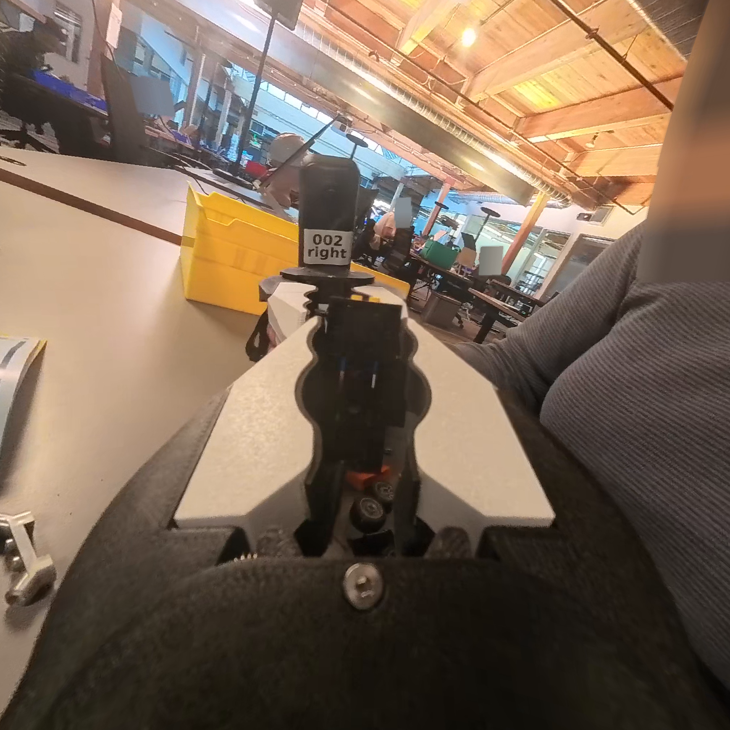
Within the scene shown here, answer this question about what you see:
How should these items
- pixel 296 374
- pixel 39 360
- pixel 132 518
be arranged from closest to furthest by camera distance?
pixel 132 518 → pixel 296 374 → pixel 39 360

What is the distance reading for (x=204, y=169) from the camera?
213.2 centimetres

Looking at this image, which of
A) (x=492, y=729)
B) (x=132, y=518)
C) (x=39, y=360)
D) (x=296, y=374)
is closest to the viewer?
(x=492, y=729)

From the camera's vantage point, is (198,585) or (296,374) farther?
(296,374)

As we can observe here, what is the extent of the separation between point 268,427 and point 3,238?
16.71 inches

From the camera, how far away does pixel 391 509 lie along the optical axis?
0.711ft

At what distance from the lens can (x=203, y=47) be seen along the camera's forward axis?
473.7 centimetres

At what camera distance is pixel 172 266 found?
449 millimetres

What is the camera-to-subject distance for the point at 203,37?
4.688 metres

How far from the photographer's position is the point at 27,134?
318.2cm

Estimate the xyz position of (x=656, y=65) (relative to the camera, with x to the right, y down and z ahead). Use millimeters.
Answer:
(2925, -3001, 3282)

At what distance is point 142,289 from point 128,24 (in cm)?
683.4

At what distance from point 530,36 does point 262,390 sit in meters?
5.650

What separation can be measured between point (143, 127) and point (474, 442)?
262.3cm

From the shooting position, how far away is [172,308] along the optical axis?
0.343m

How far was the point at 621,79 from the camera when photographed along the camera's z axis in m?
3.733

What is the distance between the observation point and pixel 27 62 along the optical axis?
8.947ft

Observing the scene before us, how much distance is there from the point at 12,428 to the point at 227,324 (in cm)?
21.3

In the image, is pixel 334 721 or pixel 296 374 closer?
pixel 334 721

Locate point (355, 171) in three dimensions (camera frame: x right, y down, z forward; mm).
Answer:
(-6, -142, 244)

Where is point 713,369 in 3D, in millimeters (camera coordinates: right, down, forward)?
(218, 3, 210)

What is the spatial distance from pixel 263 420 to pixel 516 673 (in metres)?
0.065
